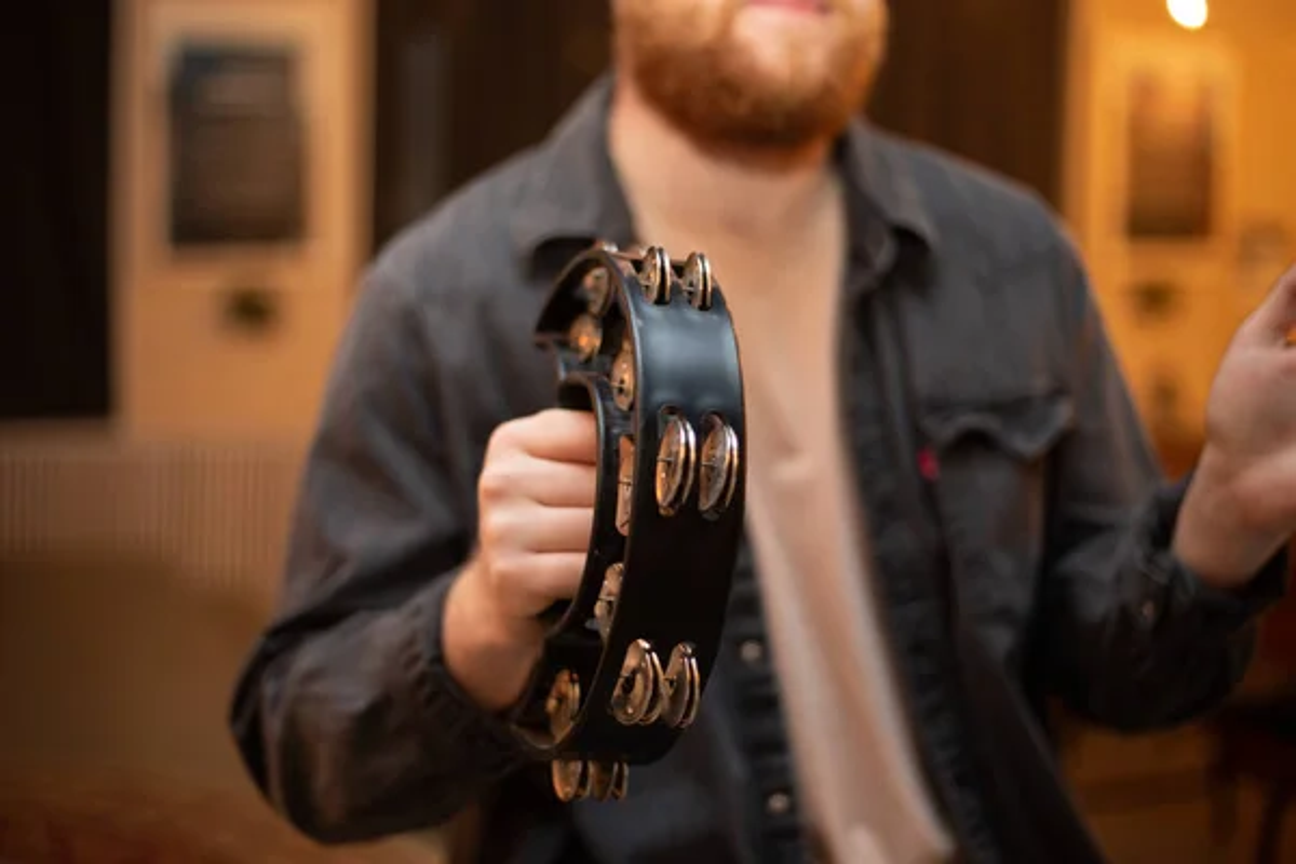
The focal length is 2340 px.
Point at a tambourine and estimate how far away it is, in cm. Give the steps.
Pixel: (642, 515)
Edge pixels: (616, 795), (664, 251)
Size in pixels = sqrt((664 - 616)^2 + (795 - 251)^2) = 546 px
True size ≈ 25.0 cm
Depth = focal length * true size / size in pixels = 2340 * 25.0 / 546 = 107.1 cm
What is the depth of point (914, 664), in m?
1.48
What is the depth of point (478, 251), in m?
1.50
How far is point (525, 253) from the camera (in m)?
1.49
